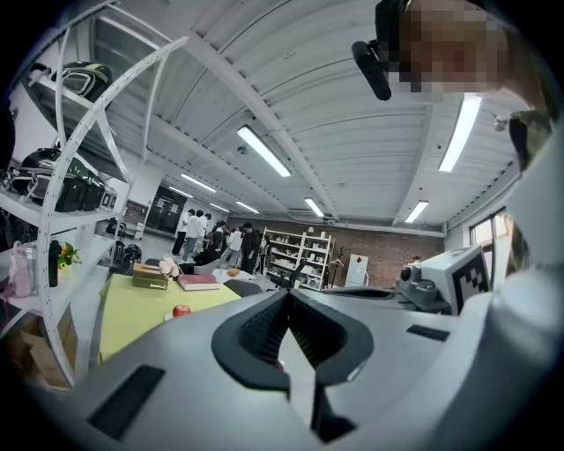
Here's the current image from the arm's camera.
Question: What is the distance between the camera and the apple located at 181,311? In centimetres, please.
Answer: ~37.8 cm

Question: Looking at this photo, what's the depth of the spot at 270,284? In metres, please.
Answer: ~3.928 m

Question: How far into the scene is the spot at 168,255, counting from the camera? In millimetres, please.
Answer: ~3446 mm

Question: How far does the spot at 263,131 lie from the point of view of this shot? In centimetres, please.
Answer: ~195.2 cm

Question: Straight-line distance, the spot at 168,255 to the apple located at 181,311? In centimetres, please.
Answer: ~454.6 cm

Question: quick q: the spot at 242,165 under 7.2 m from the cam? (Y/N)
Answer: Y

